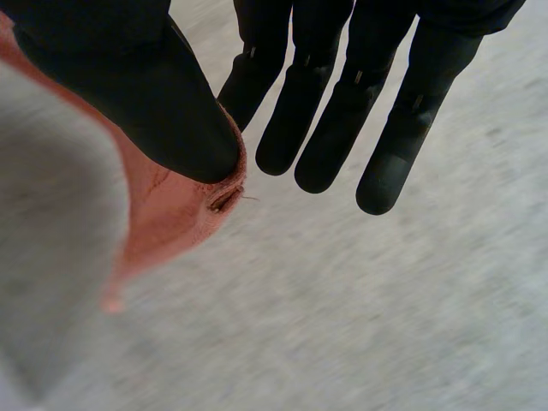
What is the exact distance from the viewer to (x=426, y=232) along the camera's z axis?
0.540 meters

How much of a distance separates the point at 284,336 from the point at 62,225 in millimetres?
375

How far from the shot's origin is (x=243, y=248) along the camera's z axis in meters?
0.519

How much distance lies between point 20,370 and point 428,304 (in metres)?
0.611

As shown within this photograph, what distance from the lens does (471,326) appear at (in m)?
0.530

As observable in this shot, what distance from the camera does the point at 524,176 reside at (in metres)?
0.557

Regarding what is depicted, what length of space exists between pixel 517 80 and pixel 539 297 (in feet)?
1.204

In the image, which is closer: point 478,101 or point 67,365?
point 67,365

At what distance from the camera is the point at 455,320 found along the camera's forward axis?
53.0 centimetres

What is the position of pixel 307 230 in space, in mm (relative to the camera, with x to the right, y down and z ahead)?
(58, 44, 529)

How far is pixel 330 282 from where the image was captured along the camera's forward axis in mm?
523

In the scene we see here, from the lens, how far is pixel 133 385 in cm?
48.4

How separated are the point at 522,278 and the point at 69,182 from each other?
2.408 ft

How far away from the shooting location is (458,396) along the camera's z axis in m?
0.519

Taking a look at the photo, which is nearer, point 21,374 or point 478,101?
point 21,374

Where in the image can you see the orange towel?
(172, 215)

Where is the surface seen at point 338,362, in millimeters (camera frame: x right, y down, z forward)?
(103, 244, 511)
